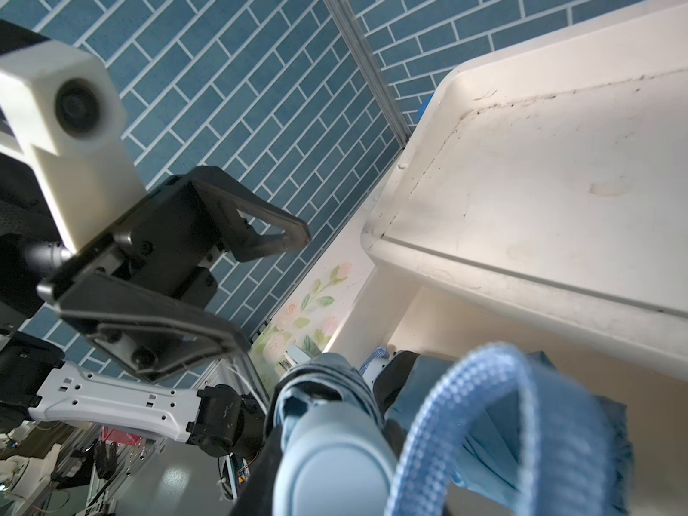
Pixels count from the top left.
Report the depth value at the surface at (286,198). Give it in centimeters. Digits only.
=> 74.8
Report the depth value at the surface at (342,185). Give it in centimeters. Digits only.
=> 83.7
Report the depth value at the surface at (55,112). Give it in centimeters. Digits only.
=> 10.4
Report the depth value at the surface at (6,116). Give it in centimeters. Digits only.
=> 10.7
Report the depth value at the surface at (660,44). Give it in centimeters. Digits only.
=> 20.0
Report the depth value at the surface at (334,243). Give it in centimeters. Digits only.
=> 75.3
